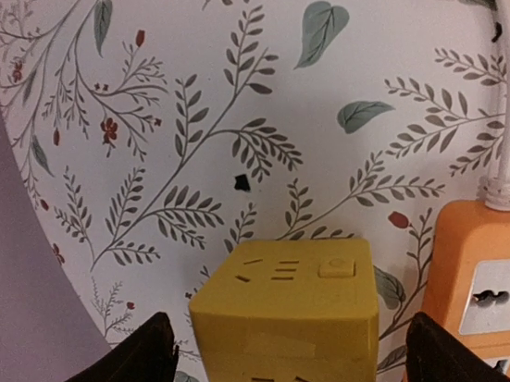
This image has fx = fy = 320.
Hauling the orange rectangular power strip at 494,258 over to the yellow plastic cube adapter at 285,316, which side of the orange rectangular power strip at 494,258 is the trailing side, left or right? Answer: right
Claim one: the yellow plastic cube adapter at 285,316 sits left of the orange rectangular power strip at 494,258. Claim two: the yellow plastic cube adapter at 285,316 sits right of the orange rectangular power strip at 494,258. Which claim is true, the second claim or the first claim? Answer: the first claim
